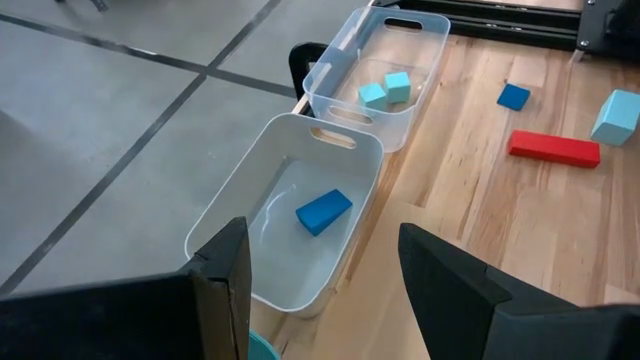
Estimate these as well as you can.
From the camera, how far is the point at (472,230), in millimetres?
350 mm

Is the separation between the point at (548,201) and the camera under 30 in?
Yes

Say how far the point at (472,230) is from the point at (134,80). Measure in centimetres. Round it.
227 cm

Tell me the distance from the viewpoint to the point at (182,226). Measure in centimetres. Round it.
140 cm

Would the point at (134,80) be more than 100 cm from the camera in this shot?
Yes

